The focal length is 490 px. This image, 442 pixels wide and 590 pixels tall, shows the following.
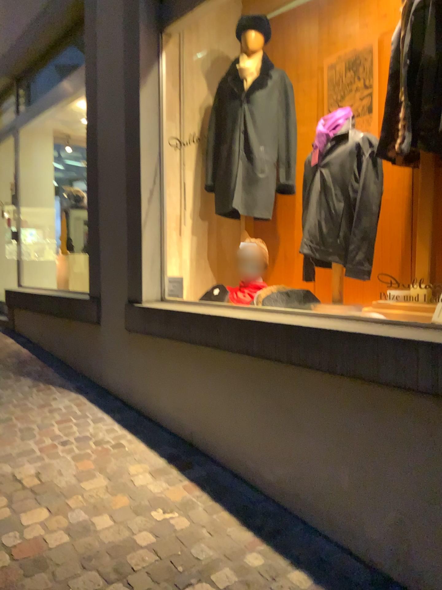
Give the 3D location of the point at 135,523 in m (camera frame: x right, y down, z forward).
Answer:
(-0.35, 0.98, 2.04)

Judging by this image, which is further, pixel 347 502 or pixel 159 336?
pixel 159 336

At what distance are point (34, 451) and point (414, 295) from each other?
212 cm

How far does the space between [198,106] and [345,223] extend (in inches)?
63.1

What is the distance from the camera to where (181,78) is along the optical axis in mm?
3262

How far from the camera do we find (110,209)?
3.32 meters

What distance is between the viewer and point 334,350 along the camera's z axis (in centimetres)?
192

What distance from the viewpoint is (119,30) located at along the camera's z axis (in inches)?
132

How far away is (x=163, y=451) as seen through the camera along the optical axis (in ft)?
8.65

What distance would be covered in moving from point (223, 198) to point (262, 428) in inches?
58.2

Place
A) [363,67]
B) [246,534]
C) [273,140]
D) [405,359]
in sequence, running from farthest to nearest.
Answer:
[273,140] → [363,67] → [246,534] → [405,359]

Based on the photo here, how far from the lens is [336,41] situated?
9.88 feet

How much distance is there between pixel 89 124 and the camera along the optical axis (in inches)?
132

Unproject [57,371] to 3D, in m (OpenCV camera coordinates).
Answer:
(-1.29, 0.66, 3.88)

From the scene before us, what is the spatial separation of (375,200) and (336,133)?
445mm

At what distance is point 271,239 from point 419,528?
6.96ft

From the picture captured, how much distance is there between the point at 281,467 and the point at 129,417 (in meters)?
1.20

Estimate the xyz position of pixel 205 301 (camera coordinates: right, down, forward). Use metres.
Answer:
(-0.09, 0.08, 2.85)

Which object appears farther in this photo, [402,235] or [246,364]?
[402,235]

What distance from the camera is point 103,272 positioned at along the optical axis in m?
3.41

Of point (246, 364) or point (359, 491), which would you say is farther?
point (246, 364)

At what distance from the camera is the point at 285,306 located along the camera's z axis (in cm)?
238

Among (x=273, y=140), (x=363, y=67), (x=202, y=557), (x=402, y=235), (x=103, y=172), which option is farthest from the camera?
(x=103, y=172)
